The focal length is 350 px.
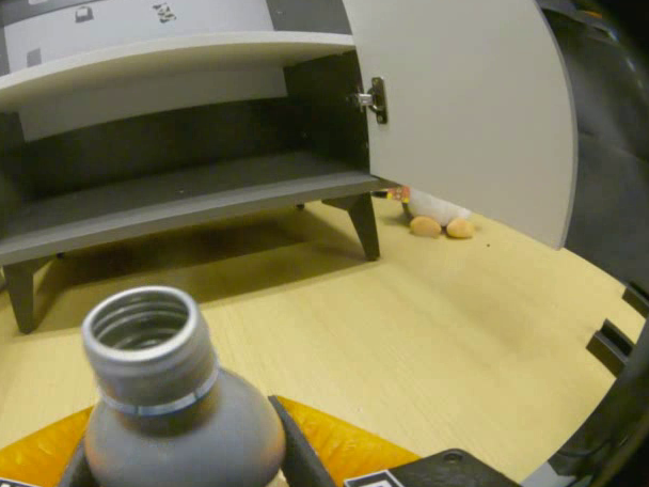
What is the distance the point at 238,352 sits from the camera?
0.282 metres

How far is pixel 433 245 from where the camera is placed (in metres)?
0.488

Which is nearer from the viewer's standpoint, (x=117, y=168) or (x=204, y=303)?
(x=204, y=303)

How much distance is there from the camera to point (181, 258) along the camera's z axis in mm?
442

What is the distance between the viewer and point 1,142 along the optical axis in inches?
10.72

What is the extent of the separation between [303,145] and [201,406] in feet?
1.697

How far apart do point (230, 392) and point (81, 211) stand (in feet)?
1.138

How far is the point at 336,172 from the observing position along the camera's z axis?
0.401 meters

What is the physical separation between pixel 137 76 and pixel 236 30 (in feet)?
0.805

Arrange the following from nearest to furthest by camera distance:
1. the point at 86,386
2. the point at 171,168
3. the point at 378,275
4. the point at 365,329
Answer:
the point at 86,386
the point at 365,329
the point at 378,275
the point at 171,168

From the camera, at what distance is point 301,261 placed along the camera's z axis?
44.1 centimetres

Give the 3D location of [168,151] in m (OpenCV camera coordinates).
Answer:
(-0.238, -0.172, 0.484)

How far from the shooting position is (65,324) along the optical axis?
0.289 m

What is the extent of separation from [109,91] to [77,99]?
0.054m

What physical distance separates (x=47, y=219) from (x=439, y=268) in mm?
487

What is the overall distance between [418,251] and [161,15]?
1.921 ft

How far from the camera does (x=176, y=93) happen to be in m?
0.456

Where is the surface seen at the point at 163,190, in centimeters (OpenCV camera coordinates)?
(-18.6, -7.4, 36.7)

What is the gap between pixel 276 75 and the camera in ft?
1.708

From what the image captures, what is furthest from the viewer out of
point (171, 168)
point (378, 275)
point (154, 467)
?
point (171, 168)

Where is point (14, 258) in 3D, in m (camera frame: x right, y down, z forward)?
(-0.284, 0.014, 0.221)

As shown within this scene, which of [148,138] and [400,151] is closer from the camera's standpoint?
[400,151]

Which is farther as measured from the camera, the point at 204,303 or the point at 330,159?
the point at 330,159
